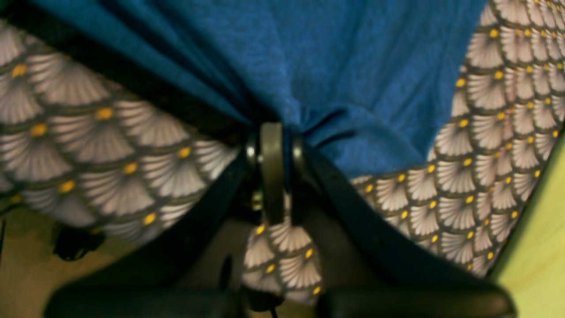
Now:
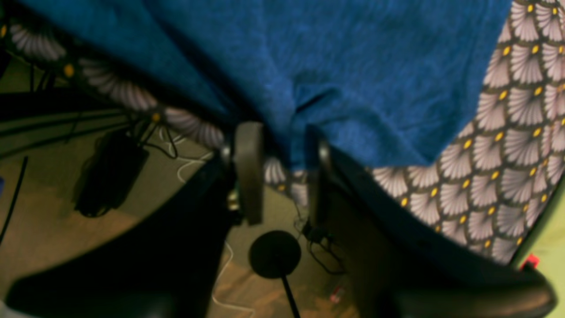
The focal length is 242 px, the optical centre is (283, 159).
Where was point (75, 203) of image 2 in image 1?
[53, 245]
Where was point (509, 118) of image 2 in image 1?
[440, 189]
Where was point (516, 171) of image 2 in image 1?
[454, 233]
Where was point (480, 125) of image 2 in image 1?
[413, 198]
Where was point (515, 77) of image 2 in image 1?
[440, 154]
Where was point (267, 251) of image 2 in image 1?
hidden
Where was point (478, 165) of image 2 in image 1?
[417, 233]
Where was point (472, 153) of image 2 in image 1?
[409, 223]
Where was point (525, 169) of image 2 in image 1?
[463, 231]
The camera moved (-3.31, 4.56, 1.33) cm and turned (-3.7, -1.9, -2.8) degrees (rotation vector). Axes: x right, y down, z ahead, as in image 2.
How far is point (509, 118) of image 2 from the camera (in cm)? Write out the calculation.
Same point in image 1: (440, 189)
Lens distortion: small
Corrected for the turn = (440, 189) rotated by (3.7, 1.9, 2.8) degrees = (449, 182)
Parallax in y = 182 - 118 = 64 px
Pixels from centre = 182 - 159 = 23 px
Depth = (focal length * move down - pixels from centre * move ahead) / parallax = (242 * 4.56 - 23 * 1.33) / 64 = (1103.52 - 30.59) / 64 = 1072.93 / 64 = 16.8 cm
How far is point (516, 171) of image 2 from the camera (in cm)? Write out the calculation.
Same point in image 1: (454, 233)
Lens distortion: small
Corrected for the turn = (454, 233) rotated by (3.7, 1.9, 2.8) degrees = (459, 226)
Parallax in x = 459 - 516 = -57 px
Pixels from centre = 459 - 283 = 176 px
Depth = (focal length * move right - pixels from centre * move ahead) / parallax = (242 * (-3.31) - 176 * 1.33) / (-57) = (-801.02 - 234.08) / (-57) = -1035.1 / (-57) = 18.2 cm
